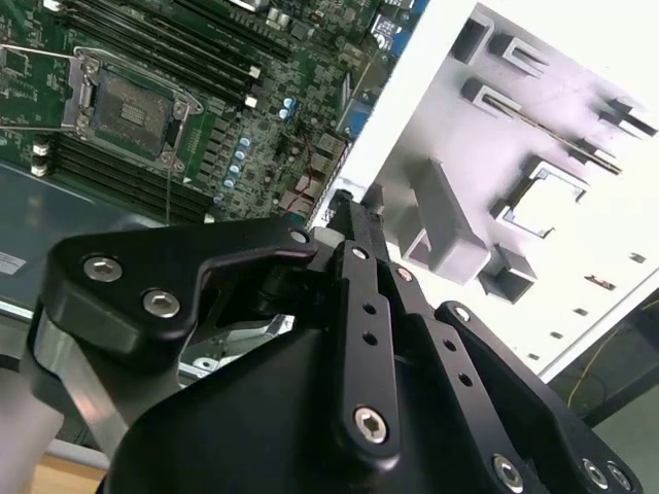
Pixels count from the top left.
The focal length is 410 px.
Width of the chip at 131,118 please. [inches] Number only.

2.3

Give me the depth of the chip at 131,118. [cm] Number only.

33.3

